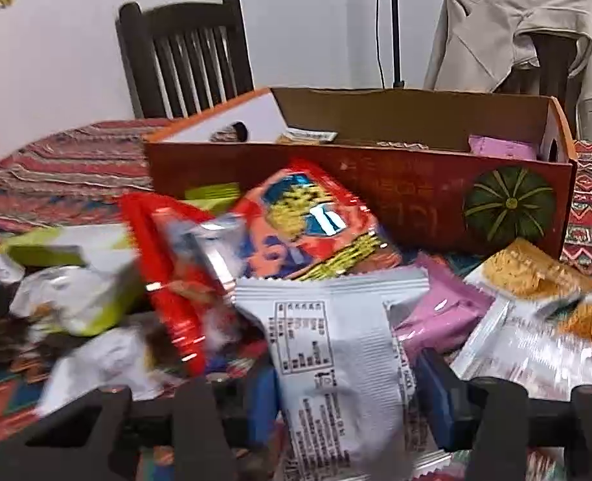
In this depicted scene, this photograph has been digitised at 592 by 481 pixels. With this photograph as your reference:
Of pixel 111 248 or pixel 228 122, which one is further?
pixel 228 122

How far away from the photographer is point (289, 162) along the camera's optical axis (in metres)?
0.319

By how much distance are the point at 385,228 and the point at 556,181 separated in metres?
0.117

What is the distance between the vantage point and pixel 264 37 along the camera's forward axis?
135.7 cm

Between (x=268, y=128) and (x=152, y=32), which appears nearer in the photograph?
(x=268, y=128)

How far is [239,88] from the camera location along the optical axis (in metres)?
1.218

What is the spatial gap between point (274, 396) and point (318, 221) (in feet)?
0.559

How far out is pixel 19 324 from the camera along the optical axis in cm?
28.1

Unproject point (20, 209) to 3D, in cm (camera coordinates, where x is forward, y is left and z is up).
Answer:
(48.2, 31.5, 3.5)

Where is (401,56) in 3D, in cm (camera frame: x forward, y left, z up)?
(174.5, -39.9, 71.9)

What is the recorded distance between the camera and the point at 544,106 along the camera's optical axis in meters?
0.426

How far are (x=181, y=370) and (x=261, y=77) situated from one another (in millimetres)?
1279

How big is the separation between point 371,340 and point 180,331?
124 mm

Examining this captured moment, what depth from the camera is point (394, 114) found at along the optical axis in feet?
1.641

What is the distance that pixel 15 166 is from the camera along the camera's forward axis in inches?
25.49

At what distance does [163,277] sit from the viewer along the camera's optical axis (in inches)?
8.90

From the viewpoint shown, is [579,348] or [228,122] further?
[228,122]
